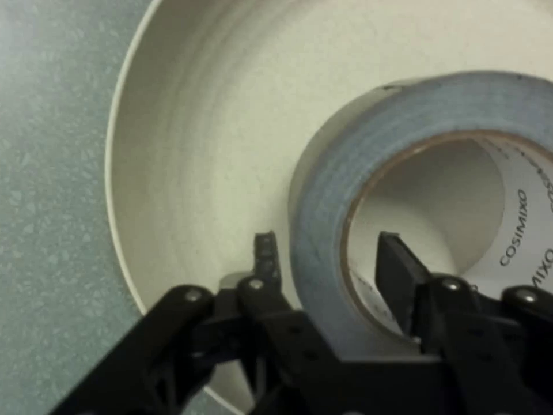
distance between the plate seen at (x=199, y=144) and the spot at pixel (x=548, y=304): 6 inches.
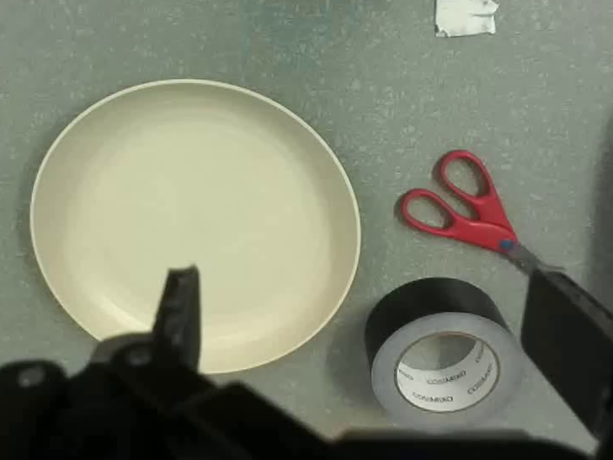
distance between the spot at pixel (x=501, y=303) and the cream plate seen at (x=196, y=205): 11 inches.
